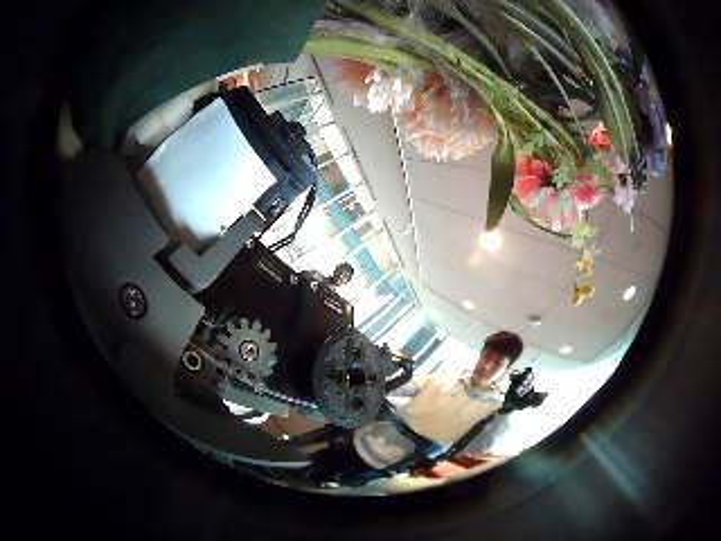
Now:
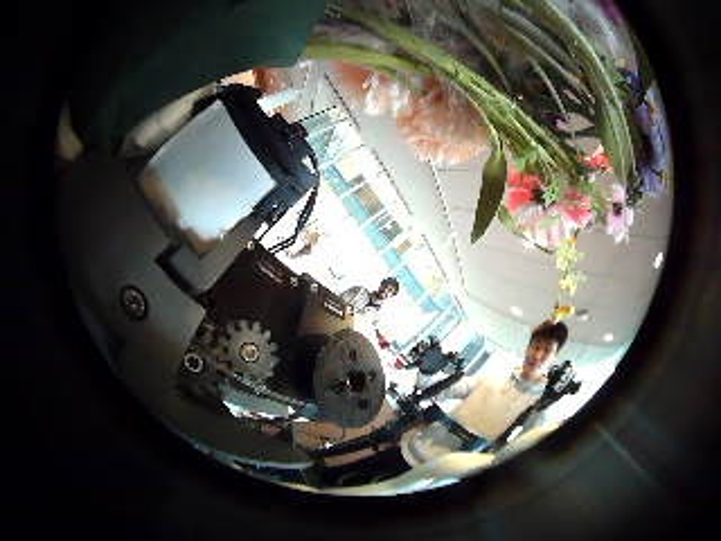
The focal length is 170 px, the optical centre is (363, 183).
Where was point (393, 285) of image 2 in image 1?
[348, 271]
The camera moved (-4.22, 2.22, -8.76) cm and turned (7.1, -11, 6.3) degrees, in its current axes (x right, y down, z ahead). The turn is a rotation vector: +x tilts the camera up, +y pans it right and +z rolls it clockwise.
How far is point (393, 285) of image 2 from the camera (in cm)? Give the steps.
Same point in image 1: (348, 271)
Lens distortion: too large to triangulate
Estimated depth ≈ 138.0 cm
